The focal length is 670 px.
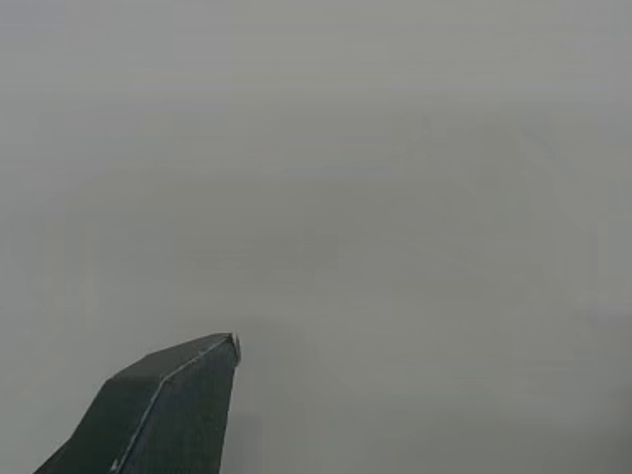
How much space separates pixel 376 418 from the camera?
0.10 metres

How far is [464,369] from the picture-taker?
103 mm

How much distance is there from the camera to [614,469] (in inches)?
3.51

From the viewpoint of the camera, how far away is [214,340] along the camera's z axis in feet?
0.31

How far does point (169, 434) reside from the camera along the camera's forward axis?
0.239 ft

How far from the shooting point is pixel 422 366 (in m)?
0.10

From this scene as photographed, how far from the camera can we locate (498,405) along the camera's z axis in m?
0.10

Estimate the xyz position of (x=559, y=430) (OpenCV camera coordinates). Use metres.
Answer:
(0.036, 0.029, 0.095)

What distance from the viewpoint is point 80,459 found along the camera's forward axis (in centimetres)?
6.4

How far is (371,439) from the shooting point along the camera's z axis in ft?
0.32
